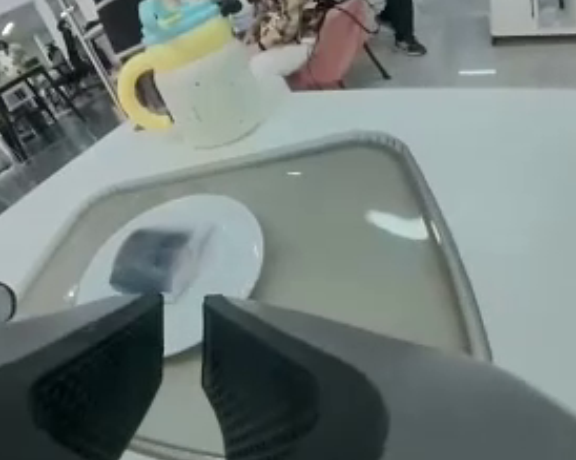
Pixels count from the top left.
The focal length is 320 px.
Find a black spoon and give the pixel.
No black spoon in view, so I can't say.
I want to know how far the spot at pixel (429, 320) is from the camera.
The depth of the spot at pixel (429, 320) is 173 mm.
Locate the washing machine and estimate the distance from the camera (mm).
I don't see the washing machine anywhere in the frame.
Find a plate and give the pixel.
(228, 234)
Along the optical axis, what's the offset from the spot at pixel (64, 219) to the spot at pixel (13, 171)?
With the spot at pixel (64, 219) set to zero depth, the spot at pixel (13, 171) sits at 1801 mm.
